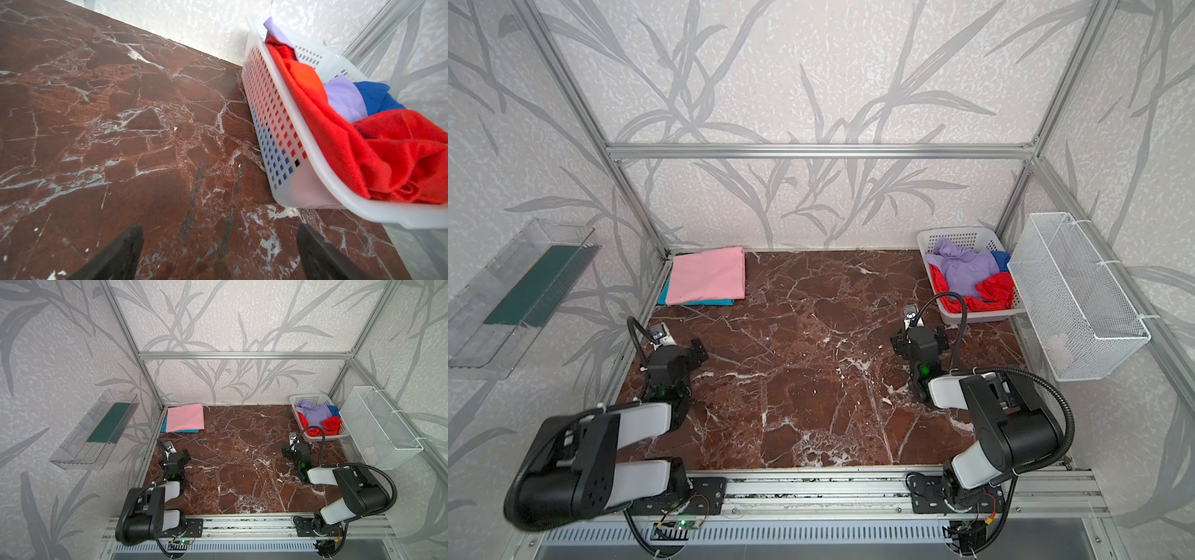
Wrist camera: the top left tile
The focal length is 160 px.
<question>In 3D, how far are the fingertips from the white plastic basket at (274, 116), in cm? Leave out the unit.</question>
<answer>14.5</answer>
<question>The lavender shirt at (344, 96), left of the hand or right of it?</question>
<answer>right</answer>
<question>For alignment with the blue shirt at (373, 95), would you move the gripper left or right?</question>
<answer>right</answer>
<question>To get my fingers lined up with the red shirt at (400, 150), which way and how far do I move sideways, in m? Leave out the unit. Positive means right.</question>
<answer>0.135</answer>
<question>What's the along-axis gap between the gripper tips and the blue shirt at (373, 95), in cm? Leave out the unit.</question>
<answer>22.9</answer>
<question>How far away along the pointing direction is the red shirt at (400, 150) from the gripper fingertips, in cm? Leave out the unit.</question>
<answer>3.7</answer>
